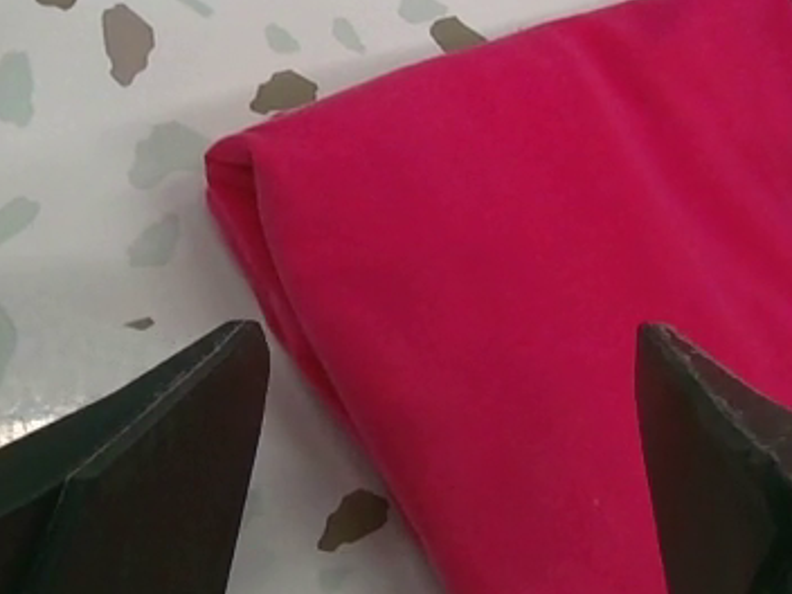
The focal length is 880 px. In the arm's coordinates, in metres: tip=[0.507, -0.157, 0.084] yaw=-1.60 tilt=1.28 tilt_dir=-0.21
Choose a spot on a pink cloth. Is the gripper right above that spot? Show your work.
Pink cloth: at (460, 232)
Going straight down, the gripper lands at: (297, 400)
Gap right in the picture ≈ 0.029 m
Gap up in the picture ≈ 0.039 m
Picture right, in the arm's axes = (cos(yaw), sin(yaw)) = (cos(-1.60), sin(-1.60)) = (-0.029, -1.000)
Picture up, in the arm's axes = (-sin(yaw), cos(yaw)) = (1.000, -0.029)
Move = gap right * picture right + gap up * picture up = 0.029 * (-0.029, -1.000) + 0.039 * (1.000, -0.029) = (0.038, -0.030) m
Target = tip + move = (0.507, -0.157) + (0.038, -0.030) = (0.545, -0.187) m
Distance to move = sqrt(0.038^2 + (-0.030)^2) = 0.048 m
Lined up (within 0.02 m)? 0.048 >= 0.02, so no
